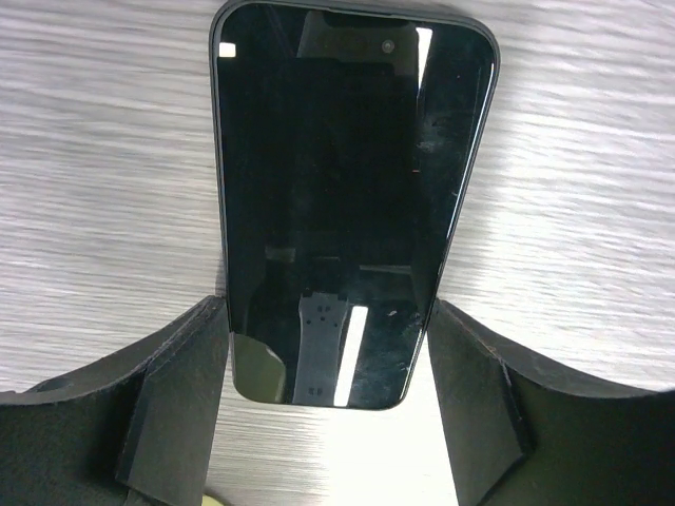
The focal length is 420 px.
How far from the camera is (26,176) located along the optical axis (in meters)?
0.128

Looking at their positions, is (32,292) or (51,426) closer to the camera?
(51,426)

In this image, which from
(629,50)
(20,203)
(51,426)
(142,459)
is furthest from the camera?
(20,203)

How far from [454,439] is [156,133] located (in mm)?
123

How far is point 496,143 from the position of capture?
12.2 cm

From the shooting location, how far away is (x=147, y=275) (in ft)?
0.486

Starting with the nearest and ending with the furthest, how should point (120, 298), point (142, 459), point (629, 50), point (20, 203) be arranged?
point (142, 459), point (629, 50), point (20, 203), point (120, 298)

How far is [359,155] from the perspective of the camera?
114mm

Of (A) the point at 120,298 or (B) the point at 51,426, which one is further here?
(A) the point at 120,298

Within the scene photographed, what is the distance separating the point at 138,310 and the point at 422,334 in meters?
0.107

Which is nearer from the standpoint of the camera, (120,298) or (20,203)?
(20,203)

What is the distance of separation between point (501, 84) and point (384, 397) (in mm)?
119

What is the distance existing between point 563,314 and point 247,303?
0.118m

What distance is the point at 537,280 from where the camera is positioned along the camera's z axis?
0.148m

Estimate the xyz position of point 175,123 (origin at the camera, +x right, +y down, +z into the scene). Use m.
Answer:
(-0.047, -0.038, 0.119)

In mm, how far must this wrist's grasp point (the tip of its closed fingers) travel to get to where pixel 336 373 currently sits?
28

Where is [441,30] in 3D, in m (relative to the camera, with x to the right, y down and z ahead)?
(0.025, -0.054, 0.098)

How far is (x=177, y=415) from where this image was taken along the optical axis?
0.316ft

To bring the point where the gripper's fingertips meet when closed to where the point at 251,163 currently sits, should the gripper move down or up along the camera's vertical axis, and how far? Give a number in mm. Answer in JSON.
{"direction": "up", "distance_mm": 44}

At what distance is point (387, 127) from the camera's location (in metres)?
0.109

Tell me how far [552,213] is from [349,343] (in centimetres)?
8.1

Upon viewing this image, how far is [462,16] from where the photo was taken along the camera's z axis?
102mm

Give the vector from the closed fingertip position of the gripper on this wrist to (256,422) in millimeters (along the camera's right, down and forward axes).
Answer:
(-35, 60, 44)

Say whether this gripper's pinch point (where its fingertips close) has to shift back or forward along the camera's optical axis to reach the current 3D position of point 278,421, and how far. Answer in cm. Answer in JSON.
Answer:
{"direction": "forward", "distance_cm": 4.3}

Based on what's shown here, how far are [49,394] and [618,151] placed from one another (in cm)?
15.0

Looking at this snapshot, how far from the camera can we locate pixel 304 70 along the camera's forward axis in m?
0.102

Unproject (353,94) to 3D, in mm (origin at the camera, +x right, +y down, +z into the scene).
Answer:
(4, -41, 105)
